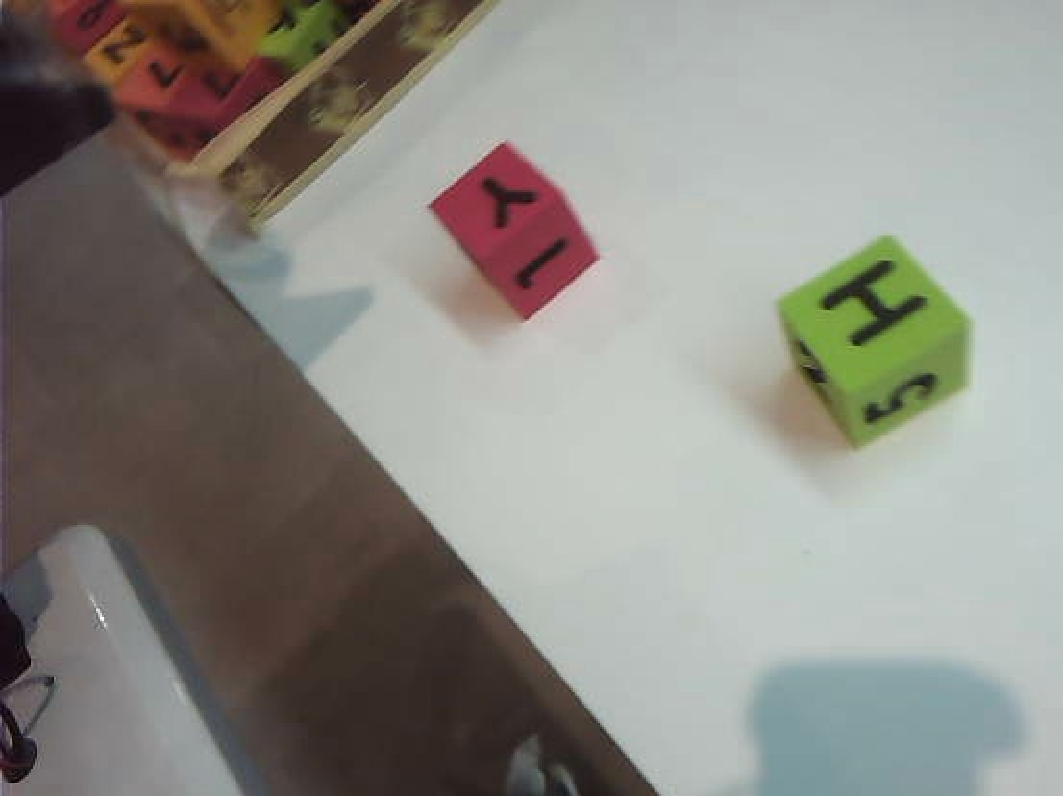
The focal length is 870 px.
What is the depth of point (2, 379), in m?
1.761
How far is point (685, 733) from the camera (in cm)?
33.2
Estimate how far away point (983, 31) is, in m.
0.426
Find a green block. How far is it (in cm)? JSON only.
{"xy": [877, 335], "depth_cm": 32.1}
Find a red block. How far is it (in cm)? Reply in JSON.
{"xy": [506, 212], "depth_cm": 40.2}
